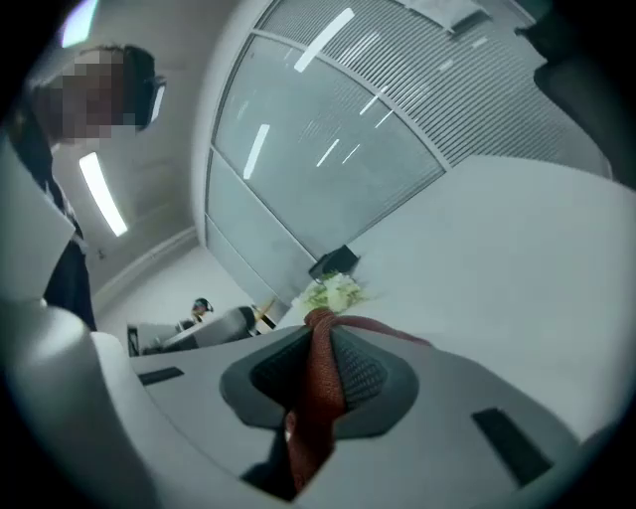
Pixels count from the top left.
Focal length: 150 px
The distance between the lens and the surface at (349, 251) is 22.3 in.
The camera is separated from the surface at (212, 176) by 55.1 in.
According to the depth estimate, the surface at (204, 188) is 61.0 in from the camera.
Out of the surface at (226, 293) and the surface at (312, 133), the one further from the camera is the surface at (226, 293).
